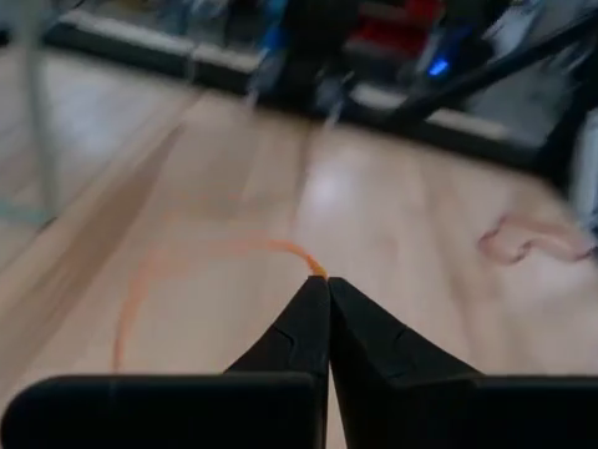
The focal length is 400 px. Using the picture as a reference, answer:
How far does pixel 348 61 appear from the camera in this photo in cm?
54.4

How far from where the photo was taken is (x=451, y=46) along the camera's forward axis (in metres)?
3.27

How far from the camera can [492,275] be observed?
1.143 feet

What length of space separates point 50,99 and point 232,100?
0.21m

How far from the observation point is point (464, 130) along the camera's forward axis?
23.15 inches

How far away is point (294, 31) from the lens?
49.2cm

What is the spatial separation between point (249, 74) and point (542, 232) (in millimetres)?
410

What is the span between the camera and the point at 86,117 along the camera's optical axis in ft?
1.30

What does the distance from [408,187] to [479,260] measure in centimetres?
11.5

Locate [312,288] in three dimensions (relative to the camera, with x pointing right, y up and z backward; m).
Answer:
(0.003, -0.015, -0.097)

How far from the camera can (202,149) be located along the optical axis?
0.40 metres

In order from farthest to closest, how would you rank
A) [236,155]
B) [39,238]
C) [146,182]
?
1. [236,155]
2. [146,182]
3. [39,238]

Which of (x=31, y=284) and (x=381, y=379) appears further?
(x=31, y=284)

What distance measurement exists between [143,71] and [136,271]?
14.39 inches

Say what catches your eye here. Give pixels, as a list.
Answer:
- orange rubber band [202,255]

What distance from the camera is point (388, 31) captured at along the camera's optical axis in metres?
3.37

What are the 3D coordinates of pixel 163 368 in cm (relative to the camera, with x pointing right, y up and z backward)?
(-7.0, -7.5, -20.7)

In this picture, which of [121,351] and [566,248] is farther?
[566,248]
